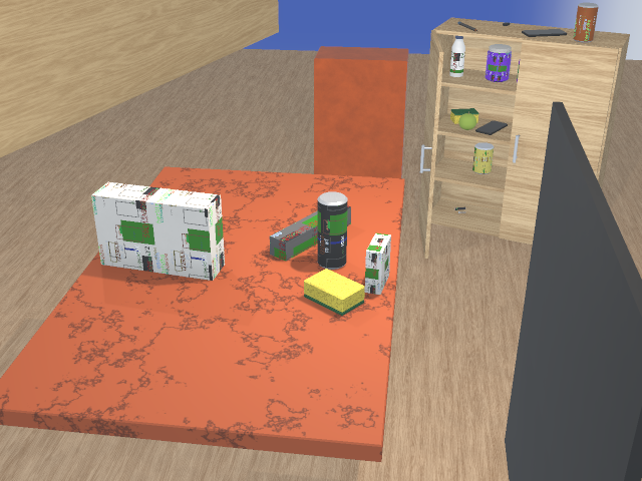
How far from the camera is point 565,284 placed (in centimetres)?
145.3

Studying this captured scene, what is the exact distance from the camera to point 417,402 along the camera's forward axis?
2.28 m

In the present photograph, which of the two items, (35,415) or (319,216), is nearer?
(35,415)

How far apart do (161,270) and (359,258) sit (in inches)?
14.35

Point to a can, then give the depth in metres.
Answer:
(332, 229), 1.409 metres

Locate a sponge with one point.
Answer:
(334, 292)

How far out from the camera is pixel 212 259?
4.585ft

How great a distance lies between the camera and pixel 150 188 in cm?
142.2

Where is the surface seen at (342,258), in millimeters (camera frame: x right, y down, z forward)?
(39, 32, 1444)

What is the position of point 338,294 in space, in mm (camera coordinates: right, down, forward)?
(29, 88, 1312)

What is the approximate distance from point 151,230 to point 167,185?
0.40 m

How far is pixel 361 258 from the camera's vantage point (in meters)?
1.49

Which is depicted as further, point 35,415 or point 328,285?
point 328,285

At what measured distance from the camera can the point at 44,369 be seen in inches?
46.60

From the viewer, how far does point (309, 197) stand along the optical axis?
172.6 cm

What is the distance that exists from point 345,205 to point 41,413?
0.61m

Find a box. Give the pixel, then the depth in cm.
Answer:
[159, 229], 139.3 cm

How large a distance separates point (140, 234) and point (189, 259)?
0.10m

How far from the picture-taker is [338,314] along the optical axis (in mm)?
1319
